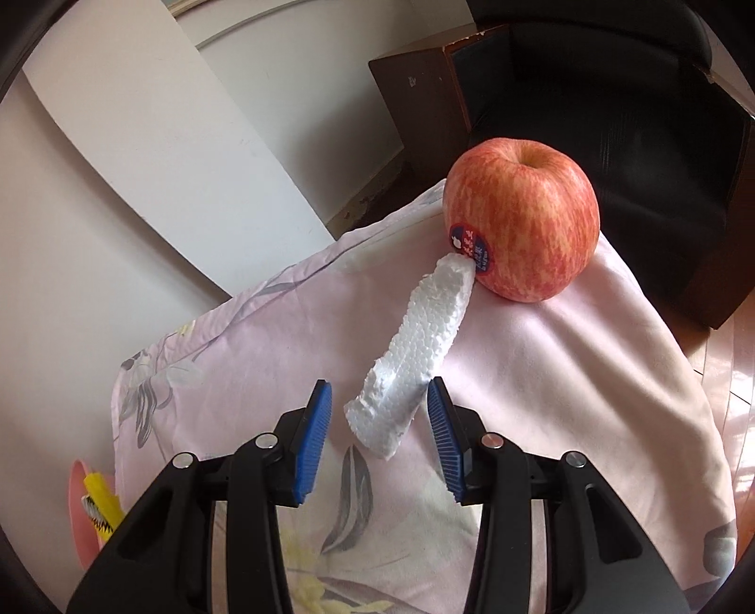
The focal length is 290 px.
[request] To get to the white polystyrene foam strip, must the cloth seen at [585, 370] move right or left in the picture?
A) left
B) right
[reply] A) left
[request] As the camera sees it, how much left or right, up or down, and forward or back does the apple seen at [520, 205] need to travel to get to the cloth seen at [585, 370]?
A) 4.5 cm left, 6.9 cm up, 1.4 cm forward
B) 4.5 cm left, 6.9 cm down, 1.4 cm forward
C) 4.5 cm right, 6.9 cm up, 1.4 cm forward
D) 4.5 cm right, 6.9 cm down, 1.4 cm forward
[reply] D) 4.5 cm right, 6.9 cm down, 1.4 cm forward
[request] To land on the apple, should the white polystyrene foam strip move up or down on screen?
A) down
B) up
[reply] B) up
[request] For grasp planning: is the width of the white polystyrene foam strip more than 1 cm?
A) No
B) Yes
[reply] B) Yes
